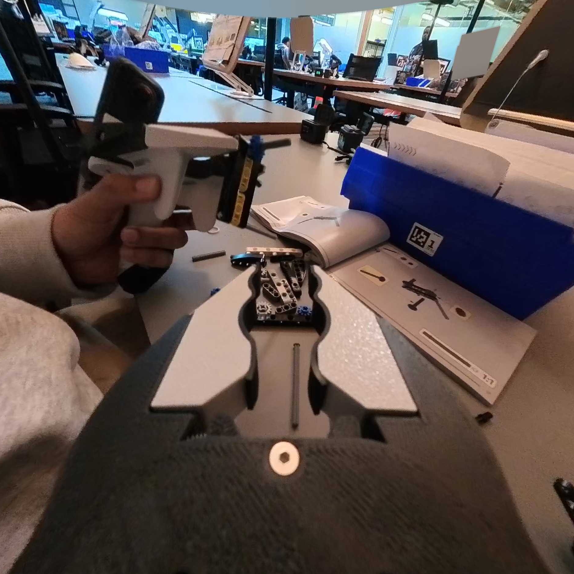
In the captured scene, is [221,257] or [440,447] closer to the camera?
[440,447]

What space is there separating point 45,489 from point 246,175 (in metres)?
0.200

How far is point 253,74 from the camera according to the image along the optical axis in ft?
12.177

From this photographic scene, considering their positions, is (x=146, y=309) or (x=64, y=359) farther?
(x=146, y=309)

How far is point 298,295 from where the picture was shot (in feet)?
0.841

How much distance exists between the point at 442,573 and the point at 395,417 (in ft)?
0.087

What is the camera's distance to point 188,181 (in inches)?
8.38

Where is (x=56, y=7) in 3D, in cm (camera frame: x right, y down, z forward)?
(-328.6, -399.3, 348.4)

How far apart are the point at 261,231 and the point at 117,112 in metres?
0.188

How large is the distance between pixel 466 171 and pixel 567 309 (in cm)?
20.9

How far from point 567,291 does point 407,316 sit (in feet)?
0.813

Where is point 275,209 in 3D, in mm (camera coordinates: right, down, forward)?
(-18, -124, 390)

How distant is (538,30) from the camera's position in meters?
0.342

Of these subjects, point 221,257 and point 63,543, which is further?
point 221,257

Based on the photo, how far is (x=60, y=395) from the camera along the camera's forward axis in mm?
129

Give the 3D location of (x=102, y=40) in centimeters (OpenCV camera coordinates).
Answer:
(-108.1, -144.9, 143.8)

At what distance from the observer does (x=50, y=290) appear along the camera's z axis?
20.7cm

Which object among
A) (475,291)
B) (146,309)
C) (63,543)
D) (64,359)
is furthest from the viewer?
(475,291)

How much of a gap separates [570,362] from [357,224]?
24.9cm

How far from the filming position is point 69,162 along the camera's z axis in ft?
2.210

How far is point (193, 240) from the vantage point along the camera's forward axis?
311 mm

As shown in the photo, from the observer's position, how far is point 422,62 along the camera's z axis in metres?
4.101

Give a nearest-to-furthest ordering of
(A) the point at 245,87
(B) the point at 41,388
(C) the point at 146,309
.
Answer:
(B) the point at 41,388 → (C) the point at 146,309 → (A) the point at 245,87
